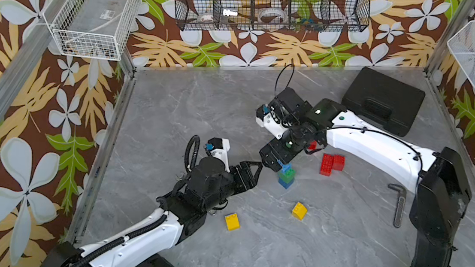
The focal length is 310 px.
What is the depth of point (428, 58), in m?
1.242
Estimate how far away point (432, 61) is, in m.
1.223
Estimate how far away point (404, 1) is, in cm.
103.7
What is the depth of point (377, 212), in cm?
88.5
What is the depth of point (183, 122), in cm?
108.1
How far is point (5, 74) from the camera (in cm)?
64.7
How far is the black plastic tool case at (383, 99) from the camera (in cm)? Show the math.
Physical span: about 23.4 cm
Endpoints: (351, 83), (415, 115)
Apparent span = sqrt((415 - 351)^2 + (115 - 83)^2) = 72 px
Distance = focal length * physical span / apparent span = 310 * 23.4 / 72 = 100.8 cm
